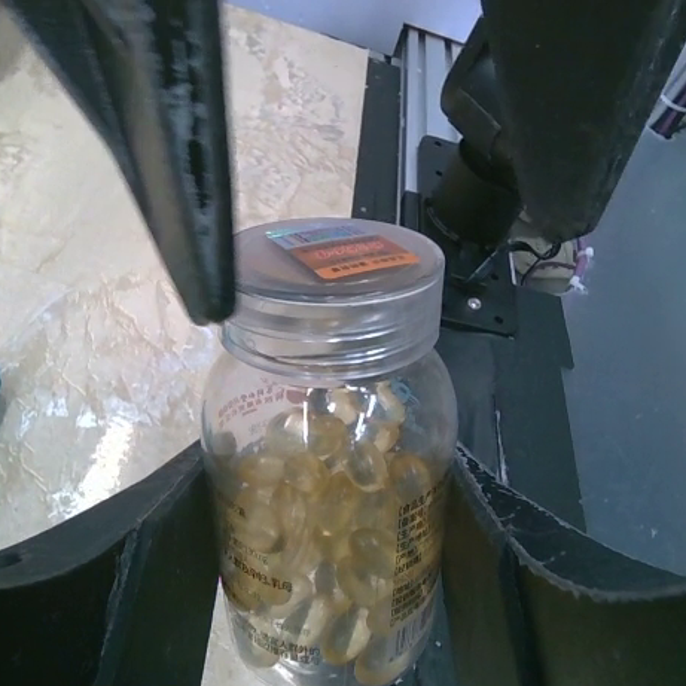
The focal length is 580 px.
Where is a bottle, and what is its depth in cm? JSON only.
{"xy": [331, 411], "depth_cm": 9.4}
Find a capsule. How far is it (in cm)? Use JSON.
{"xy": [347, 634], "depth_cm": 11.2}
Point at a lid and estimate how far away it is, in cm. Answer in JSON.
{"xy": [337, 295], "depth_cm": 8.5}
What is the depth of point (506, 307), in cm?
40.3
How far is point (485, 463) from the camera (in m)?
0.334
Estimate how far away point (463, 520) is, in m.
0.103
